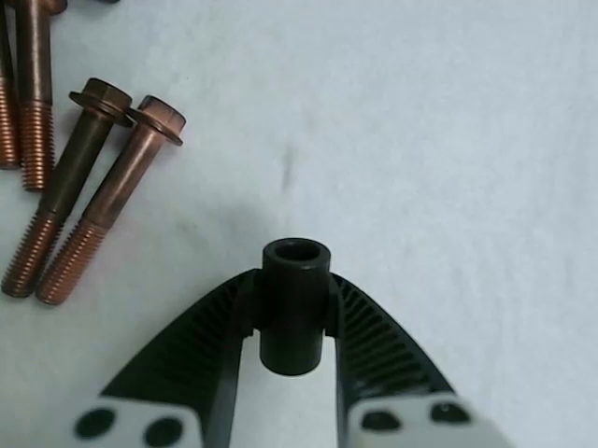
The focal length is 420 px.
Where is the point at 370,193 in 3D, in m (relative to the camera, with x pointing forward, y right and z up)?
(0.156, 0.024, 0.011)

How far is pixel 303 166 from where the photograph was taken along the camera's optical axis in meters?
0.15

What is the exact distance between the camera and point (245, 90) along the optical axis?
15.6 centimetres

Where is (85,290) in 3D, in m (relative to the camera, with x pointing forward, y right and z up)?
(0.144, -0.075, -0.023)

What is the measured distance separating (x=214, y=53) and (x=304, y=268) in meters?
0.09

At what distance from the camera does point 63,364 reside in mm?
141

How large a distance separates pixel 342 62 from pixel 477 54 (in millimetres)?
54

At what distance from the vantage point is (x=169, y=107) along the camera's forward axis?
137 mm

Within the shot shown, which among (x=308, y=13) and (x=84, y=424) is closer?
(x=84, y=424)

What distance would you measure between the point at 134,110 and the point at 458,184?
11.7 centimetres

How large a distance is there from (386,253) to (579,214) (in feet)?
0.26

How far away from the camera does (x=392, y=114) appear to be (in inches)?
6.30

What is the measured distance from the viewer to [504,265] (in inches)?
6.25

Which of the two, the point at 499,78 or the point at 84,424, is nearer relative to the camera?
the point at 84,424

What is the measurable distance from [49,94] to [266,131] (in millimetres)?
73

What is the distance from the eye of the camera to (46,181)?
0.454ft

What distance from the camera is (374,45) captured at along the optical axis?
0.16 metres

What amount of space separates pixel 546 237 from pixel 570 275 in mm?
17

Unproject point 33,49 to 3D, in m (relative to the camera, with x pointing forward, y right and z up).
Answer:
(0.136, -0.089, 0.057)

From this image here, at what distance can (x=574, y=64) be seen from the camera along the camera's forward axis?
6.69 inches
